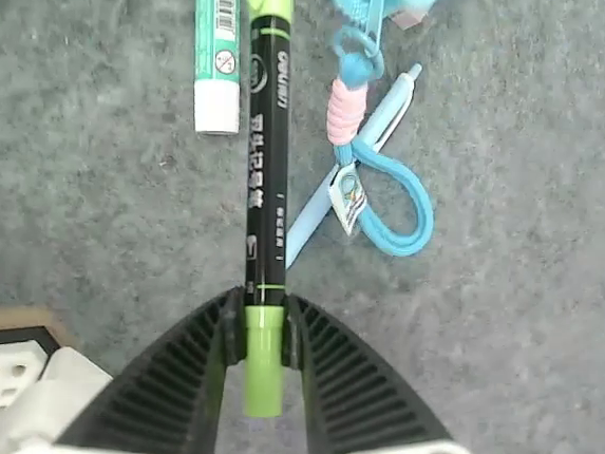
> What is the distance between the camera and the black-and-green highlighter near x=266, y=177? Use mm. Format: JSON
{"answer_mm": 131}
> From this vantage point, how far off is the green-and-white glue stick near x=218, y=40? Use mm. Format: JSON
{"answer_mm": 210}
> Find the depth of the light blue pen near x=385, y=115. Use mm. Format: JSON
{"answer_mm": 258}
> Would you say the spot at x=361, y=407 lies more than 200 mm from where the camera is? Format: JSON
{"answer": false}
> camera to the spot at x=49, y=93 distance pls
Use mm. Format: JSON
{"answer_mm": 197}
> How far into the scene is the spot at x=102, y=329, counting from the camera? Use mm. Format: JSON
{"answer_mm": 212}
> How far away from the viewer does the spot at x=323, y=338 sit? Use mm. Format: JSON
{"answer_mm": 114}
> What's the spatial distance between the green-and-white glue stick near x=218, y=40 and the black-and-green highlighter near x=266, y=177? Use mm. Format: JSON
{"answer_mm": 108}
